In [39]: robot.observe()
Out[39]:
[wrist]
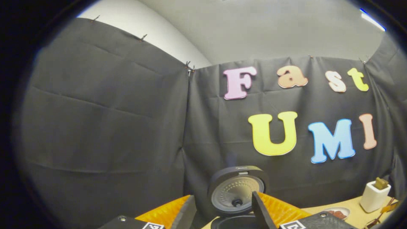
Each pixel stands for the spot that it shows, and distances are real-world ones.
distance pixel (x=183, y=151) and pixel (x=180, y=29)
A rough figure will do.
Looks like 243 centimetres.

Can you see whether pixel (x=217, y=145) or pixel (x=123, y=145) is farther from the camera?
Pixel (x=217, y=145), I'd say.

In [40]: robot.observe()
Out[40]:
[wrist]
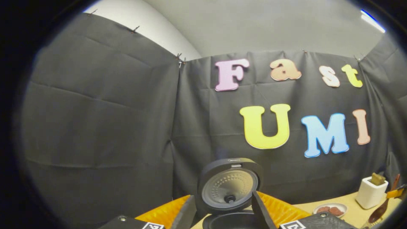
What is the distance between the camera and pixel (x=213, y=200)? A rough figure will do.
Approximately 39 centimetres.

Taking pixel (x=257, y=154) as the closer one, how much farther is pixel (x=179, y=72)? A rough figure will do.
56 centimetres, approximately.

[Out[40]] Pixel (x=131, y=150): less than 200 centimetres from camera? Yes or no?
yes

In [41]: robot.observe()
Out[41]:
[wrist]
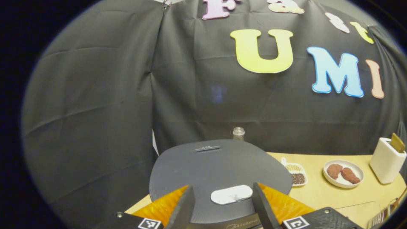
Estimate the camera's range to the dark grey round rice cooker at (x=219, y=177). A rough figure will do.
17 centimetres or so.

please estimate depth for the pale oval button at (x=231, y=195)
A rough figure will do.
Looks like 13 centimetres.

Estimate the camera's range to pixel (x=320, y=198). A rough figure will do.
Its depth is about 21 centimetres.

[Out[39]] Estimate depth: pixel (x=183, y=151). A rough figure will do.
It's 109 centimetres away.

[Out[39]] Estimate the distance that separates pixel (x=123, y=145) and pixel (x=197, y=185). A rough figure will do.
Close to 64 centimetres.

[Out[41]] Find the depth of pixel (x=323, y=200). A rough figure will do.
Around 20 centimetres.

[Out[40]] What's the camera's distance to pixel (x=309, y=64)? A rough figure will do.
84 centimetres.

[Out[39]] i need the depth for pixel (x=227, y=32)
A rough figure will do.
214 centimetres or so.

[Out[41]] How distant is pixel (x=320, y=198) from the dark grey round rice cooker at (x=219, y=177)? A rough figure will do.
I get 38 centimetres.

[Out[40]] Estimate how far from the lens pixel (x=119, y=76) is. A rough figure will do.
Approximately 73 centimetres.

